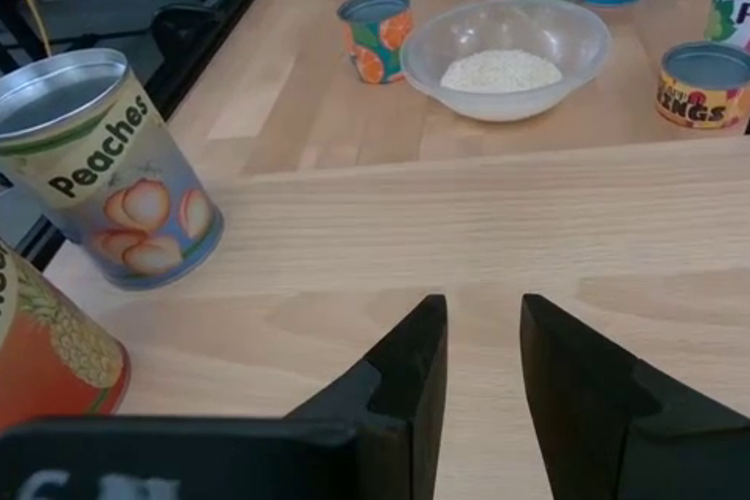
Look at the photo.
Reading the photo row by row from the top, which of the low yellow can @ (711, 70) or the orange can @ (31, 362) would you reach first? the low yellow can
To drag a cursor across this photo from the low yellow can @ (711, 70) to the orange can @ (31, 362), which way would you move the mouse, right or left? left
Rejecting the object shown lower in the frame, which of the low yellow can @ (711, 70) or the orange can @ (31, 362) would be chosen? the low yellow can
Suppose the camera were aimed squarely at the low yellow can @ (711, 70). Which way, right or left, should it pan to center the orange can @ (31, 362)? left
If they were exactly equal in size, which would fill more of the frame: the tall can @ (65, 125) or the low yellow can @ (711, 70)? the tall can
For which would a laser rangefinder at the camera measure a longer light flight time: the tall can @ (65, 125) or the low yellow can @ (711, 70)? the low yellow can
